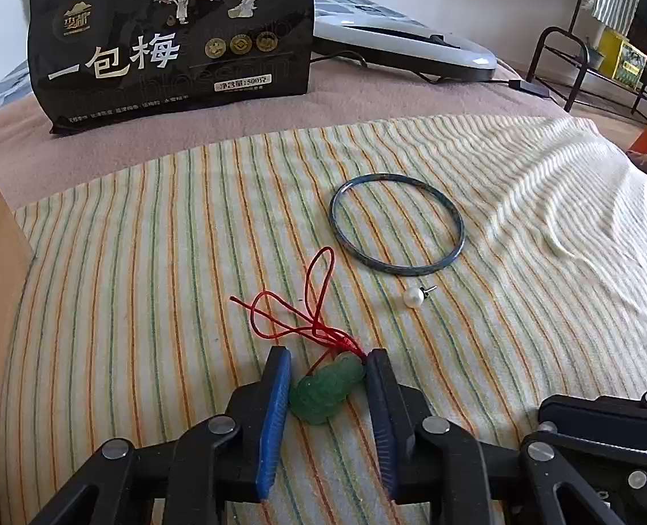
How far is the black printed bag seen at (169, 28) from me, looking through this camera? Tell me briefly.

20.7 cm, roughly.

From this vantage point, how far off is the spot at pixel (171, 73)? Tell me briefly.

Roughly 22.5 cm from the viewpoint.

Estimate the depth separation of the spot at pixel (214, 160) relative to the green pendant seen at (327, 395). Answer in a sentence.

Depth difference is 8.3 cm.

